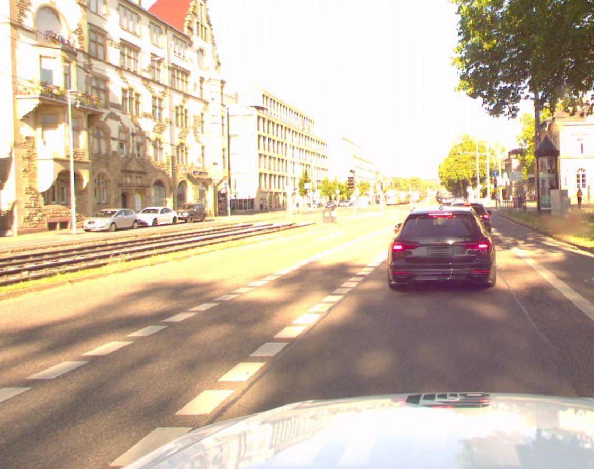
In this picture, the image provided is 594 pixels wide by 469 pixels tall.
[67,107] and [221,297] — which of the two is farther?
[67,107]

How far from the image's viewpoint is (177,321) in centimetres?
746

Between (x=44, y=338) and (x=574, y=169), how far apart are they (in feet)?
213

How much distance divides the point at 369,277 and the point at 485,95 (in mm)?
17345

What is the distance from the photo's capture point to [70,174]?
3631cm

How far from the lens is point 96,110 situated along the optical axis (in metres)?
41.4

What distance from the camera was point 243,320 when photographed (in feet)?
23.8

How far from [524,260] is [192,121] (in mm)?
49986

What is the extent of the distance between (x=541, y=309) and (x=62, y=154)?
1462 inches

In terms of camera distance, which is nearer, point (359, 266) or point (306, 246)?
point (359, 266)

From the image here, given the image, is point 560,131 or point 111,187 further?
point 560,131

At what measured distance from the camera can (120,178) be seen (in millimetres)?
46399

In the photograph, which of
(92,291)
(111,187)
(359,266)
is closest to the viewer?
(92,291)

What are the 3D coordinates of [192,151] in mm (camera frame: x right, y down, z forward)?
(-9753, -8571, 57588)

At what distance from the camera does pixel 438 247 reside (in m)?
8.04

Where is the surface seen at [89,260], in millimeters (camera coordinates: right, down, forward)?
(-5798, 704, 17883)

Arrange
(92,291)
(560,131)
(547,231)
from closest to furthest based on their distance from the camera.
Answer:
(92,291) < (547,231) < (560,131)

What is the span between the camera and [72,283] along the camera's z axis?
11124mm

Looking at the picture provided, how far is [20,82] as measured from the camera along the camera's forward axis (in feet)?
121

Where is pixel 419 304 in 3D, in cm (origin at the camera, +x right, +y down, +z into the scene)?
(184, 103, 751)

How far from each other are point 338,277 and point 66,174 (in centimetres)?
3426

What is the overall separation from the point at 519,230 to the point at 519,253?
32.1 ft

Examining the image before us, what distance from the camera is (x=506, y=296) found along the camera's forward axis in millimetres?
7538
